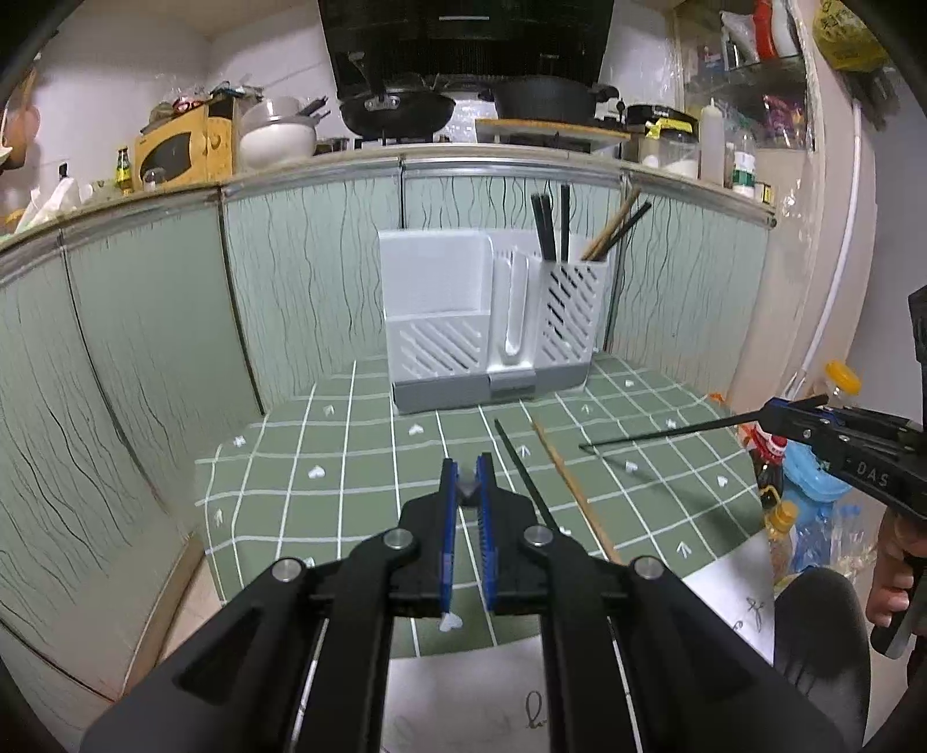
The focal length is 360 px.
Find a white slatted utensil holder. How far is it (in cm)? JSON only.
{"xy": [484, 320], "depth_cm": 34.8}
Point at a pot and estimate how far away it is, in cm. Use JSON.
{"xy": [526, 98], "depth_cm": 68.5}
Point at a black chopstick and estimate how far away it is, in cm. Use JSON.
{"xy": [565, 249], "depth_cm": 32.4}
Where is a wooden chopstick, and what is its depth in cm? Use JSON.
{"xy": [568, 476], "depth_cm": 29.9}
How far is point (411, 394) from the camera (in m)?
0.367
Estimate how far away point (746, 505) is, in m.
0.253
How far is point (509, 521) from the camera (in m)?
0.087
